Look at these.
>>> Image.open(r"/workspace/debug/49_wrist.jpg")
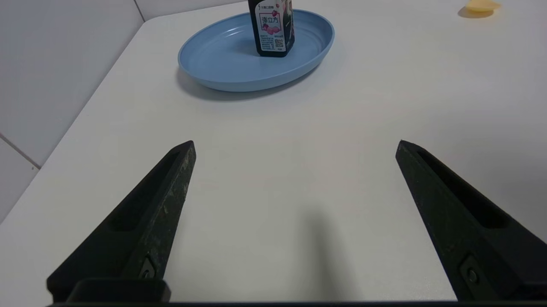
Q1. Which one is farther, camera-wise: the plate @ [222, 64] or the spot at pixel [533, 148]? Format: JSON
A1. {"result": "plate @ [222, 64]"}

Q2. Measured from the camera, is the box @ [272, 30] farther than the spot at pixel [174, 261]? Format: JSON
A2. {"result": true}

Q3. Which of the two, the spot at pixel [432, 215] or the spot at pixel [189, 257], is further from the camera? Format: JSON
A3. {"result": "spot at pixel [189, 257]"}

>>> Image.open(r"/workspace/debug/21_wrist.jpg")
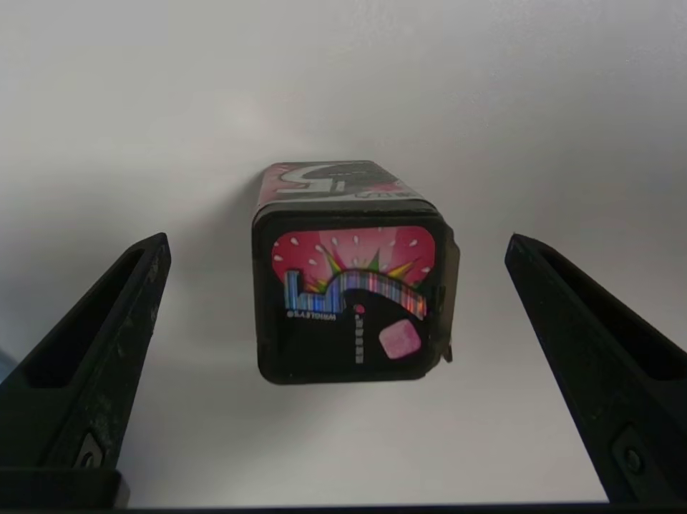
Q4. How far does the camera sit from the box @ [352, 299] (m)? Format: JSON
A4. {"result_m": 0.100}

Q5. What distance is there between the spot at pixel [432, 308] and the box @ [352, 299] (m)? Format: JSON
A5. {"result_m": 0.018}

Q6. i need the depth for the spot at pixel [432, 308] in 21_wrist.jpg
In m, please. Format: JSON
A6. {"result_m": 0.103}

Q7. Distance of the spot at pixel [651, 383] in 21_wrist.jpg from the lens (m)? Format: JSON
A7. {"result_m": 0.079}

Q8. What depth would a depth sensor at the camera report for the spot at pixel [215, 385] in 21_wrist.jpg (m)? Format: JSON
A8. {"result_m": 0.196}

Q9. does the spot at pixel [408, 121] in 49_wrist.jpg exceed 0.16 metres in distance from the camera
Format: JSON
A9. {"result": true}

